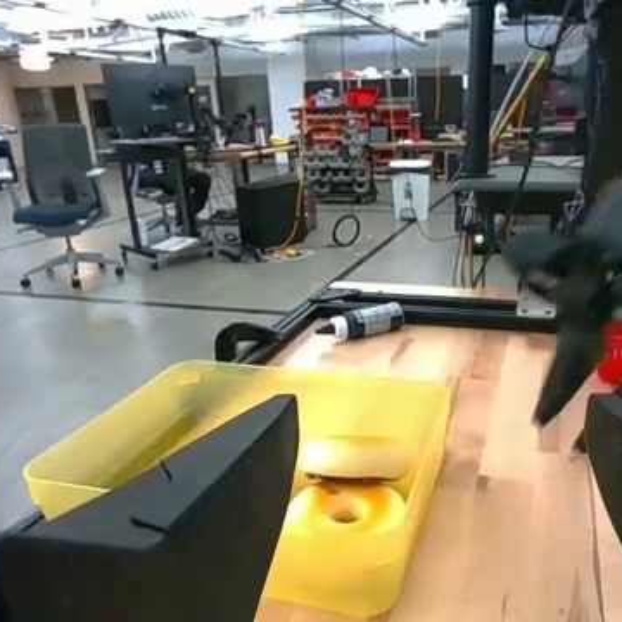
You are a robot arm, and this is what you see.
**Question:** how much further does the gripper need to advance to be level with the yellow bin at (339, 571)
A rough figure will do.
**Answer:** 0.15 m ahead.

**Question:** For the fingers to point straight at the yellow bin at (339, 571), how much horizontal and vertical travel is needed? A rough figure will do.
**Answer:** Slide 0.04 m left and 0.18 m down.

